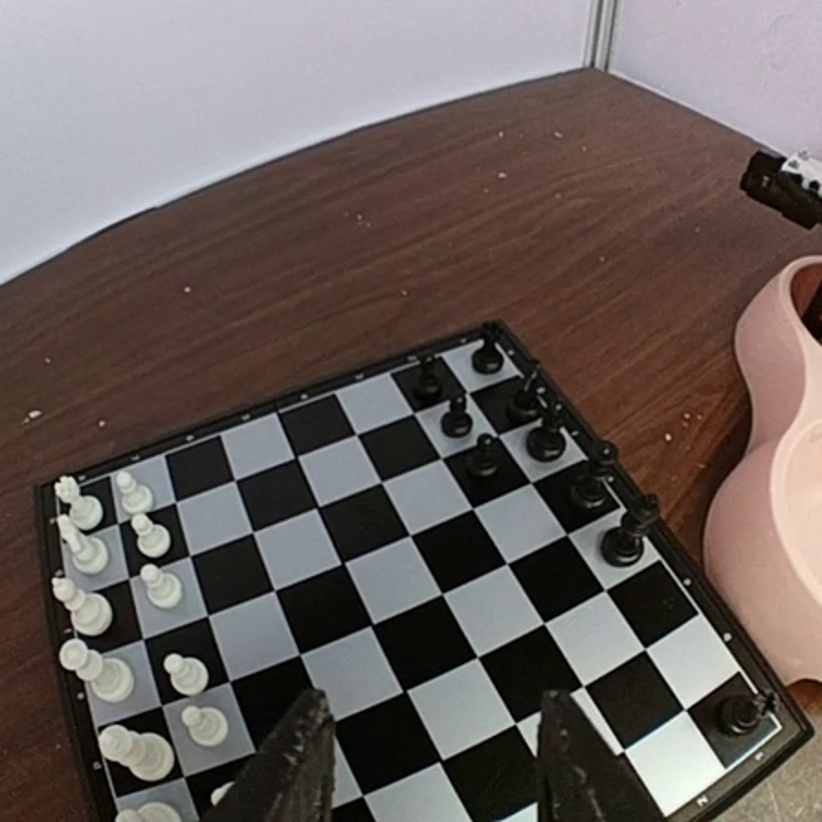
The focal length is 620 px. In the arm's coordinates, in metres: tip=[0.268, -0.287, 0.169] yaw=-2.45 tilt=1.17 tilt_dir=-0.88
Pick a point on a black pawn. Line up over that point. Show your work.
Black pawn: at (457, 422)
Where the gripper would land: (437, 801)
Gap right in the image ≈ 0.009 m
Gap up in the image ≈ 0.174 m
Image right, in the arm's axes = (cos(yaw), sin(yaw)) = (cos(-2.45), sin(-2.45)) = (-0.770, -0.638)
Image up, in the arm's axes = (-sin(yaw), cos(yaw)) = (0.638, -0.770)
Move = gap right * image right + gap up * image up = 0.009 * (-0.770, -0.638) + 0.174 * (0.638, -0.770) = (0.104, -0.140) m
New position = tip + move = (0.268, -0.287) + (0.104, -0.140) = (0.372, -0.427) m
Length of the move = sqrt(0.104^2 + (-0.140)^2) = 0.174 m
Lined up to begin with (within 0.02 m)? 0.174 >= 0.02, so no
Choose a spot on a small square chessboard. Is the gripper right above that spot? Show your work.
Small square chessboard: at (344, 556)
Where the gripper would land: (437, 801)
Gap right in the image ≈ -0.042 m
Gap up in the image ≈ 0.103 m
Image right, in the arm's axes = (cos(yaw), sin(yaw)) = (cos(-2.45), sin(-2.45)) = (-0.770, -0.638)
Image up, in the arm's axes = (-sin(yaw), cos(yaw)) = (0.638, -0.770)
Move = gap right * image right + gap up * image up = -0.042 * (-0.770, -0.638) + 0.103 * (0.638, -0.770) = (0.098, -0.053) m
New position = tip + move = (0.268, -0.287) + (0.098, -0.053) = (0.366, -0.340) m
Length of the move = sqrt(0.098^2 + (-0.053)^2) = 0.111 m
Lined up (within 0.02 m)? 0.111 >= 0.02, so no
